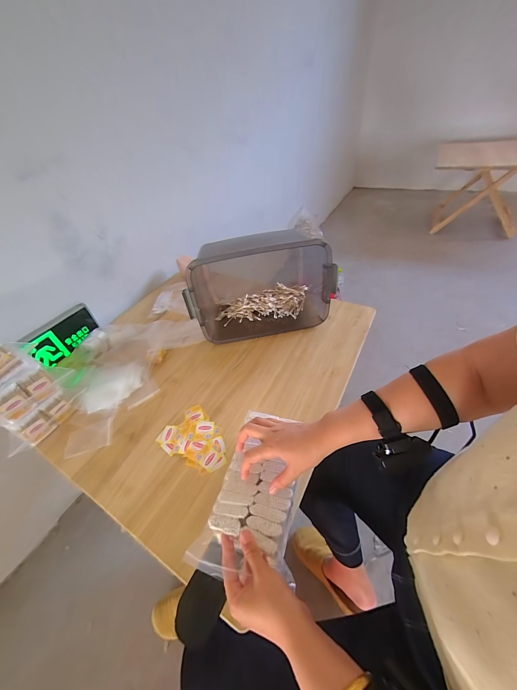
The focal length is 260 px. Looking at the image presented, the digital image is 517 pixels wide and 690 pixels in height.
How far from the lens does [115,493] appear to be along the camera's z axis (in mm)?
492

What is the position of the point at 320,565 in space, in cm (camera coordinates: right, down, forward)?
(17.1, 60.9, 71.6)

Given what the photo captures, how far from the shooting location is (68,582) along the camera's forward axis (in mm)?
821

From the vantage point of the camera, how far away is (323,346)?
0.713 m

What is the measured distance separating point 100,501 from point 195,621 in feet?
0.857

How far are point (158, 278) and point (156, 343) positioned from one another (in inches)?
21.98

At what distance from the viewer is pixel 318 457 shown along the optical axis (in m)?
0.368

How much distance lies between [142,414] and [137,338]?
0.260 metres

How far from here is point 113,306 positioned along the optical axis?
1.009 meters

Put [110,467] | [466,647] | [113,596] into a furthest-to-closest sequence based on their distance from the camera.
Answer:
[113,596] → [110,467] → [466,647]

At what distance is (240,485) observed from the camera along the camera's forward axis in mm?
422

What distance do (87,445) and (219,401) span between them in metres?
0.304

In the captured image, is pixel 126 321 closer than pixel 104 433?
No

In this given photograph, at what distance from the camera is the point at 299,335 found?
74.8 centimetres

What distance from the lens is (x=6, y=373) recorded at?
1.729 feet

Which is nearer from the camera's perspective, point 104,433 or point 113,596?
point 104,433

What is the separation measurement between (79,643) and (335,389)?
1.023 meters

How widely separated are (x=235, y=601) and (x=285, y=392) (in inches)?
15.10

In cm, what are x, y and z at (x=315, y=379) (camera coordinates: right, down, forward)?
(14.2, 8.7, 64.7)

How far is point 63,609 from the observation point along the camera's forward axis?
0.782 m

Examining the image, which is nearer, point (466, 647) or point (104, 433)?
point (466, 647)

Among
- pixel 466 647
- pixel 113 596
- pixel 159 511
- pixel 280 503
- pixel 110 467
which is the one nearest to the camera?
pixel 466 647

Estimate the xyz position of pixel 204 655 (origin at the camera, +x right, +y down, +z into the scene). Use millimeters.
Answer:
(-74, 424, 354)
